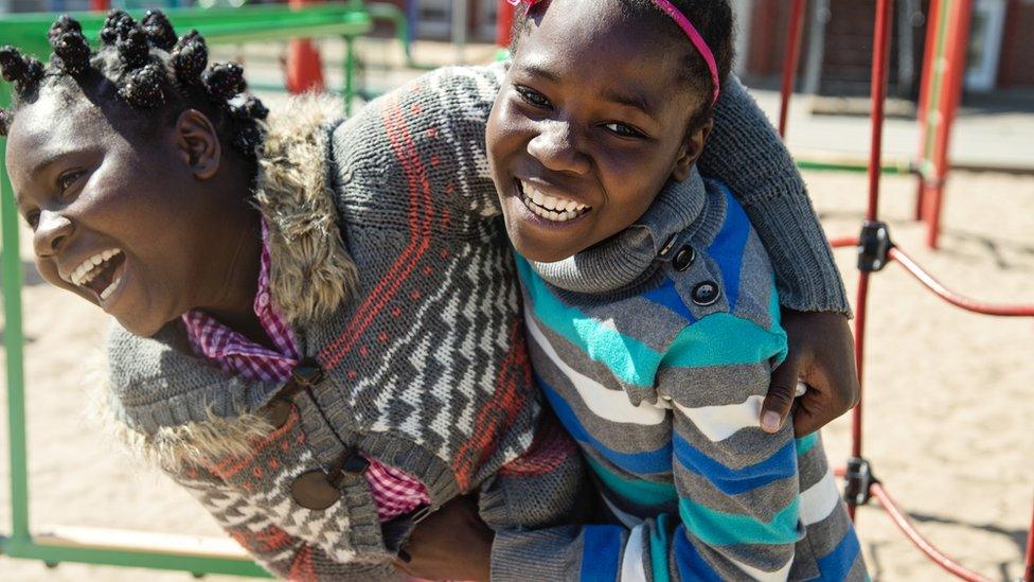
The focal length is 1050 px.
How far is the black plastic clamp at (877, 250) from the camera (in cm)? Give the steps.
Opposite edges: (874, 221), (874, 272)
Real span ≈ 10.4 cm
Span in the image = 272 - 221 = 51 px
Depth = focal length × real span / span in the image = 1050 × 10.4 / 51 = 214.1 cm
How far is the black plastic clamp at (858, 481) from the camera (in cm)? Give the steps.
Opposite edges: (858, 457), (858, 506)
Real span ≈ 10.4 cm
Span in the image = 506 - 457 = 49 px
Depth = focal length × real span / span in the image = 1050 × 10.4 / 49 = 222.9 cm
